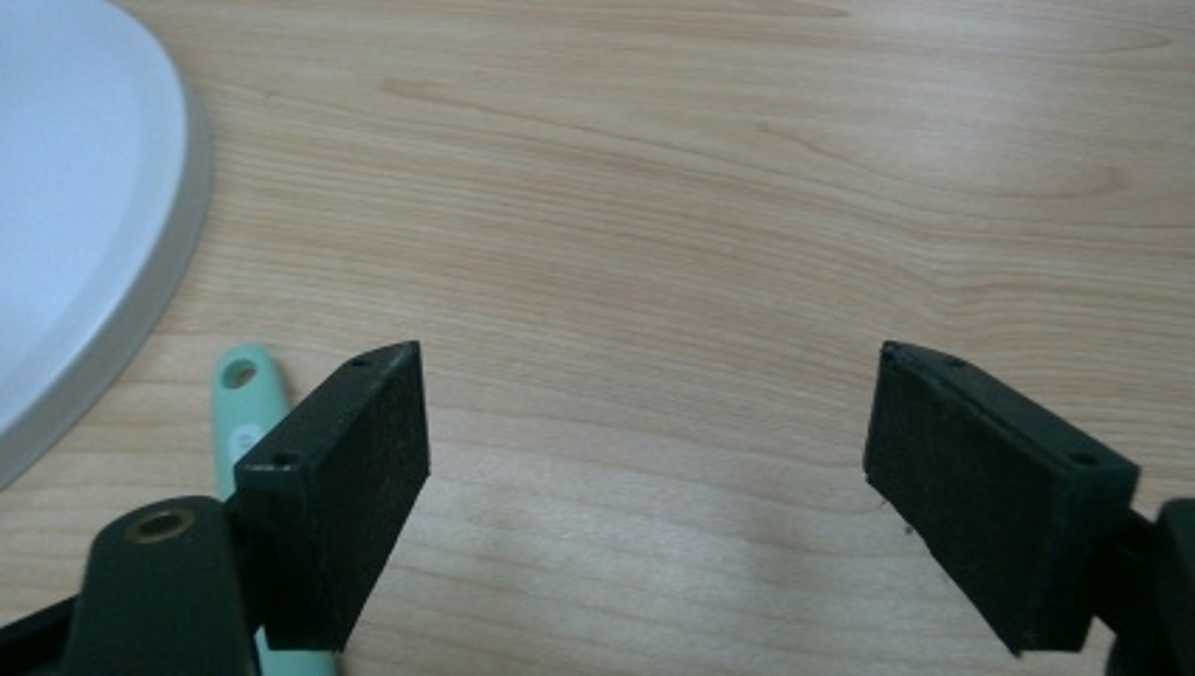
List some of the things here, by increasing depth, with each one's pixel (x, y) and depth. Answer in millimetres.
1. mint green handle utensil: [249, 390], 136 mm
2. white round plate: [105, 150], 166 mm

